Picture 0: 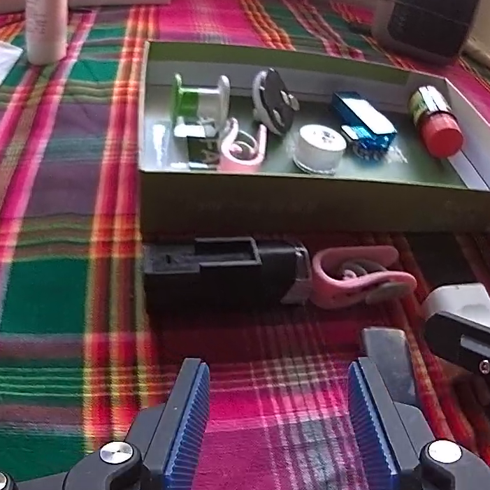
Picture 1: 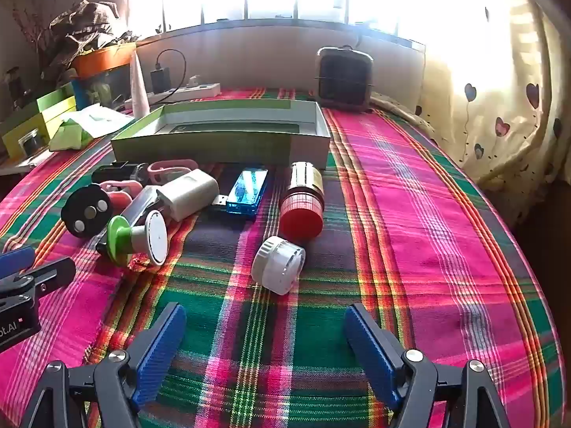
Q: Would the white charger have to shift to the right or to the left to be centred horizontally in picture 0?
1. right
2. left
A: 2.
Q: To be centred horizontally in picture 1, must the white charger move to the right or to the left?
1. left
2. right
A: 2.
